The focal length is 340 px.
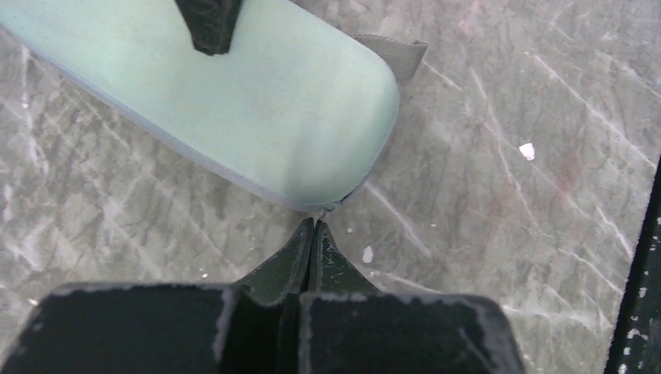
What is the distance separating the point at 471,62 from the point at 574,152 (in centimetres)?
7.7

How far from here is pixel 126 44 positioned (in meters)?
0.133

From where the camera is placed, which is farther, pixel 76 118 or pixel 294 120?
pixel 76 118

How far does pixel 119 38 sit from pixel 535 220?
214mm

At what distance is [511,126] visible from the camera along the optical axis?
7.38 inches

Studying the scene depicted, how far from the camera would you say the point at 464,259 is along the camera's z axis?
0.175 metres

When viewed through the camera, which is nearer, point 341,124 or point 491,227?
point 341,124

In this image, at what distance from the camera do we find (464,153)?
18.3 cm

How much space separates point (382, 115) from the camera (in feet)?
0.438

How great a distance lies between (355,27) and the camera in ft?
0.628

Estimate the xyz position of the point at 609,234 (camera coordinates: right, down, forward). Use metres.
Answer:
(0.153, 0.025, 0.181)

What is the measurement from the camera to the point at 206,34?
0.128 m

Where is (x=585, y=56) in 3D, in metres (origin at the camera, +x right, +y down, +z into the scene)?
(0.152, -0.079, 0.197)

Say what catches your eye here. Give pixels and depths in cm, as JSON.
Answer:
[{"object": "grey woven strap", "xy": [397, 57], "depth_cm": 18.2}]

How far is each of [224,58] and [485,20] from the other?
0.156 metres

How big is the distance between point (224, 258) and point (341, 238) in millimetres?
60

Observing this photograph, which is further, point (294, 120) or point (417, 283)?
point (417, 283)

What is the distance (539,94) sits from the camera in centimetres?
19.1
